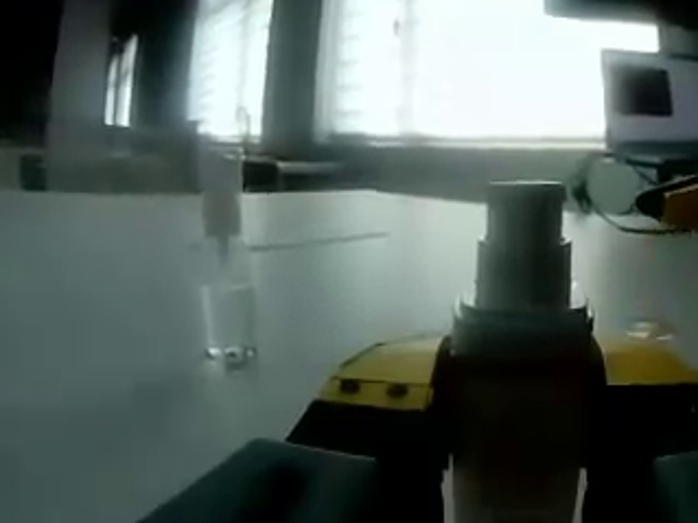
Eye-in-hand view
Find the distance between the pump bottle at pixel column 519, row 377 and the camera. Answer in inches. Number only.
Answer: 3.5
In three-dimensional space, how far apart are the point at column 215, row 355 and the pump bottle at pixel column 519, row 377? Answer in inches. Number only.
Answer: 8.7
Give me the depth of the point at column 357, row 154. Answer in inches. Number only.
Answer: 83.8
